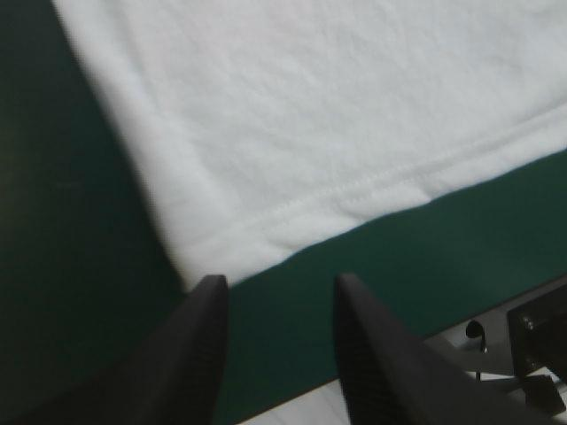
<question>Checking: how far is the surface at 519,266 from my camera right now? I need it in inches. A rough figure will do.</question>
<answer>8 inches.</answer>
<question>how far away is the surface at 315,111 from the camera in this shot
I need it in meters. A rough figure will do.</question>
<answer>0.15 meters.</answer>
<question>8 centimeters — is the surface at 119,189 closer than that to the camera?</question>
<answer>Nope.</answer>
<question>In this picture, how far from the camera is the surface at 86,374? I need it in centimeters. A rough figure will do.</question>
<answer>17 centimeters.</answer>
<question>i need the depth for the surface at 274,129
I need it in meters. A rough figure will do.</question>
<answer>0.15 meters.</answer>
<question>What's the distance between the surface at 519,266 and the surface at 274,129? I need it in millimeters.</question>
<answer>139 millimeters.</answer>
